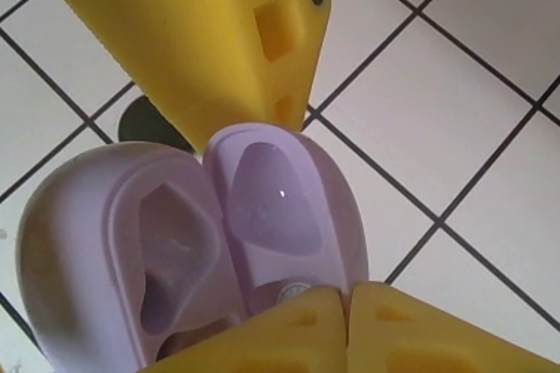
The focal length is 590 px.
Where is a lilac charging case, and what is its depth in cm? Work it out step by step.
Position in the image: (150, 248)
Endpoints: (27, 311), (336, 166)
Span in pixels = √((336 - 27)² + (311 - 166)²) = 341 px
Actual span ≈ 5.1 cm
Distance = focal length · actual span / span in pixels = 590 · 5.1 / 341 = 8.8 cm
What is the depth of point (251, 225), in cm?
9.3
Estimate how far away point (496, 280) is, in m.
0.335
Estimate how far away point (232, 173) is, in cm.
9.0
